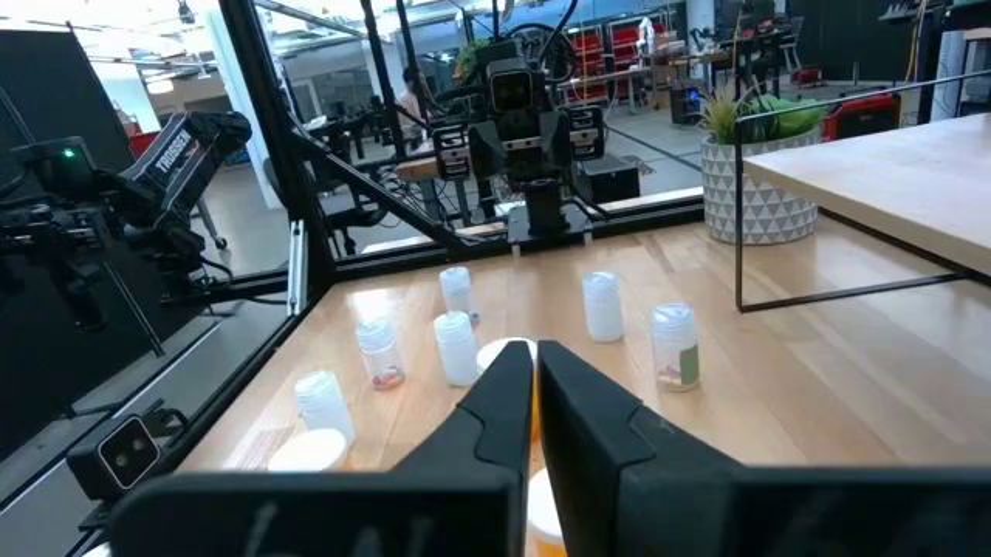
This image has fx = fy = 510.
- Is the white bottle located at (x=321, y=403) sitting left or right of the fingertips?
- left
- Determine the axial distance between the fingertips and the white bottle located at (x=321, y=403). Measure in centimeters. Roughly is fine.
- approx. 23 centimeters
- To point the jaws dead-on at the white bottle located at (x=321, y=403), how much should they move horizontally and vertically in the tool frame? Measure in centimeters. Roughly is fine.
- 14 centimeters left and 17 centimeters down
